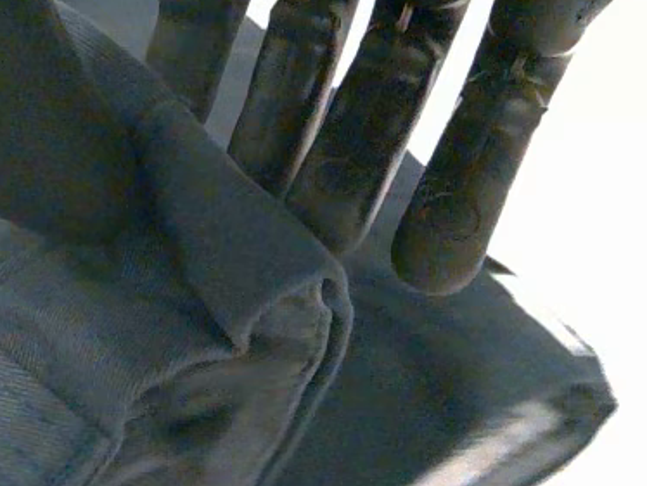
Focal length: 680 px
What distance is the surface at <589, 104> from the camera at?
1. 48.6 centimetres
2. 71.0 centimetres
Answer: 1. 48.6 centimetres
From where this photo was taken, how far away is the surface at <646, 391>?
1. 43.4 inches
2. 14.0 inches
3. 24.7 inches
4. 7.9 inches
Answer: 2. 14.0 inches
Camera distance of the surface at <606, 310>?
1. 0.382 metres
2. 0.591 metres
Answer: 1. 0.382 metres
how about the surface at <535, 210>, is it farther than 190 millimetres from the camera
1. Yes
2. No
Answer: 1. Yes
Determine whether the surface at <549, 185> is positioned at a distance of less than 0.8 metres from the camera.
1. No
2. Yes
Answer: 2. Yes
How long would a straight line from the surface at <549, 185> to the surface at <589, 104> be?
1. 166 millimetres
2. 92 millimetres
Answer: 2. 92 millimetres
